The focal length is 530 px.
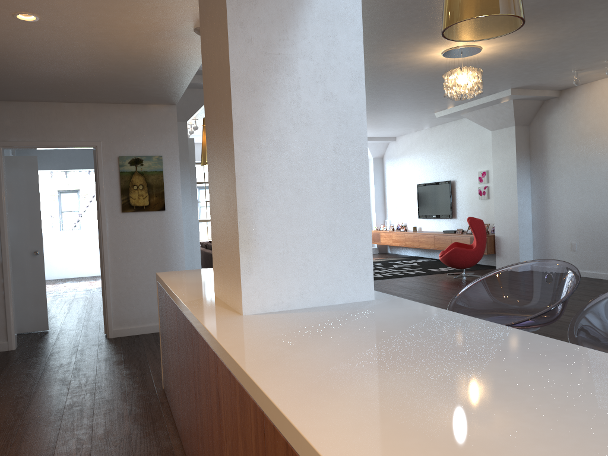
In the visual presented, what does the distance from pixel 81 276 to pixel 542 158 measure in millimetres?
9741

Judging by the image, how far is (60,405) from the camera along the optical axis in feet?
12.0

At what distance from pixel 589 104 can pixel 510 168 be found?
1665 mm

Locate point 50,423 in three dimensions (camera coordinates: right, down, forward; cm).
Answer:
(-161, 124, 334)

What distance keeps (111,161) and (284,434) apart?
5.09 meters

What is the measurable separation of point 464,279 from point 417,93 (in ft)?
10.1

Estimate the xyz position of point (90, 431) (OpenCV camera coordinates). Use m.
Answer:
(-1.29, 1.23, 3.18)

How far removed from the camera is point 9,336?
5297 millimetres

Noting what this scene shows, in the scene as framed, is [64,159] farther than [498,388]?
Yes

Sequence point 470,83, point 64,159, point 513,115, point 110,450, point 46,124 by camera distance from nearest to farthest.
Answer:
point 110,450 < point 46,124 < point 470,83 < point 64,159 < point 513,115

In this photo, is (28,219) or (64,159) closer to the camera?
(28,219)

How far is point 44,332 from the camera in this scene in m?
6.07

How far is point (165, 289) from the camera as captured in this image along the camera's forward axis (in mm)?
3300

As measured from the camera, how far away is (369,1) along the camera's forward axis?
4414 millimetres

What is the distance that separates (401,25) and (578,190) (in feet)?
16.1

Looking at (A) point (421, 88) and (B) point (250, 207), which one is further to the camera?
(A) point (421, 88)

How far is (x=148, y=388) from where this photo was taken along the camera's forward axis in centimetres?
392

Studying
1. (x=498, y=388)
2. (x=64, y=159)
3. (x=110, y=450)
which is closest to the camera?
(x=498, y=388)

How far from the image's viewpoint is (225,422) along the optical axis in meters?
1.68

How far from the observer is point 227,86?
84.7 inches

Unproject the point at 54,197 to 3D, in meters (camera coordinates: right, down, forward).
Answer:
(-12.36, -1.52, 26.14)

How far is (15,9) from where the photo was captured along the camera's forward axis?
9.89 feet

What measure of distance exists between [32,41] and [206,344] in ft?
9.08
